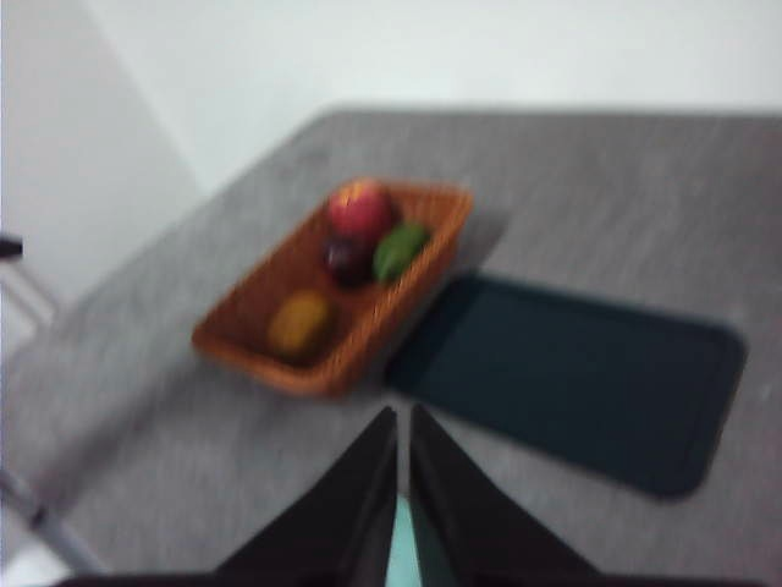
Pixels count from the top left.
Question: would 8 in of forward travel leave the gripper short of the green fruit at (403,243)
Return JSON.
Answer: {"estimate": true}

